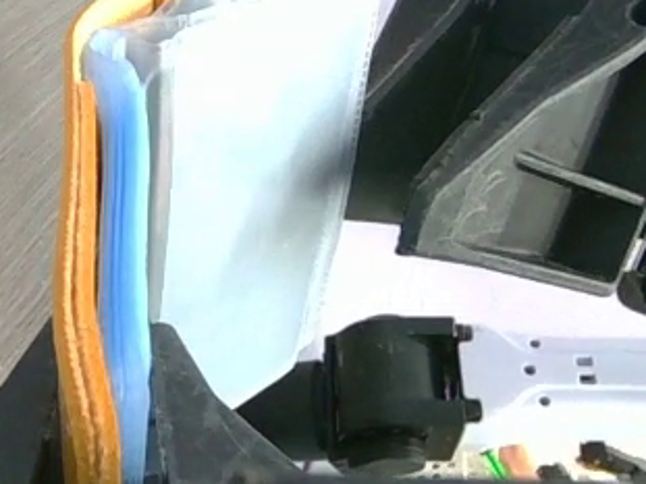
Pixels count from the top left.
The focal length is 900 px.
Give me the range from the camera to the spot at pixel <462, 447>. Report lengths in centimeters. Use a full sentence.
The camera is separated from the spot at pixel <462, 447> by 53.0 centimeters.
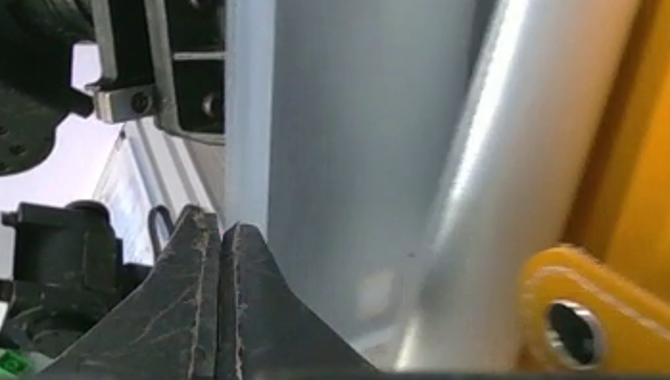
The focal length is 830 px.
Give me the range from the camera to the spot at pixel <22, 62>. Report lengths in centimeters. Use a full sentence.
The camera is separated from the spot at pixel <22, 62> by 30.8 centimeters.
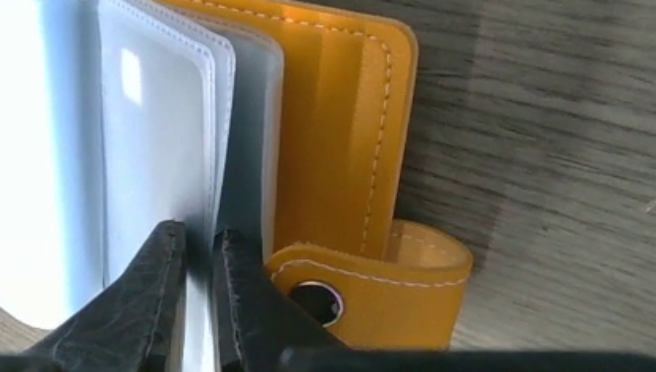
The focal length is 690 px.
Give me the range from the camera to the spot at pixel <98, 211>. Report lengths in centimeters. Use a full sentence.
The camera is separated from the spot at pixel <98, 211> by 16.6 centimeters.
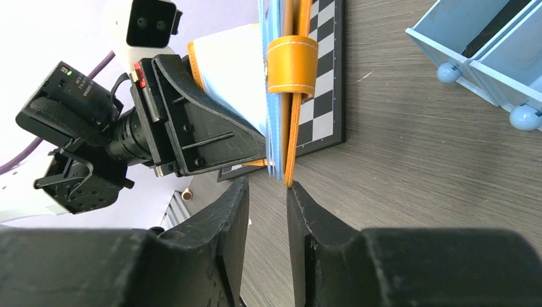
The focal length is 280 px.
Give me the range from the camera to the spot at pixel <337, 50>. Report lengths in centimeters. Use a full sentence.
The camera is separated from the spot at pixel <337, 50> by 40.6 centimeters.
